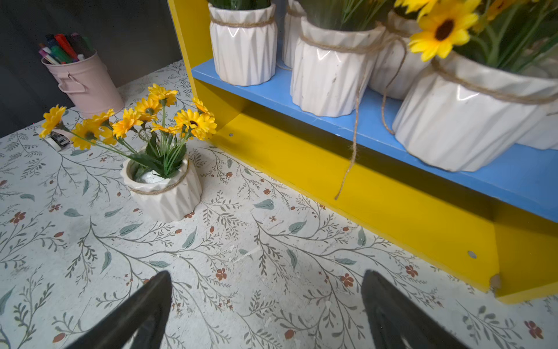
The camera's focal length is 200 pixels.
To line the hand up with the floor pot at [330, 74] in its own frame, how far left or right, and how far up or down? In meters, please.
It's 0.060 meters right and 0.081 meters up in the gripper's frame.

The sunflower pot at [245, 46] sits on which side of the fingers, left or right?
Looks like left.

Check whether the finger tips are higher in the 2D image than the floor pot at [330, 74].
No.

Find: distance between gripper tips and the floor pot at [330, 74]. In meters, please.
Approximately 0.188 meters.

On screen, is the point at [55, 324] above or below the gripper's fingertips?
In the image, the point at [55, 324] is below the gripper's fingertips.

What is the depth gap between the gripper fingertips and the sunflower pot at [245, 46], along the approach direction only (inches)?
About 9.0 inches.

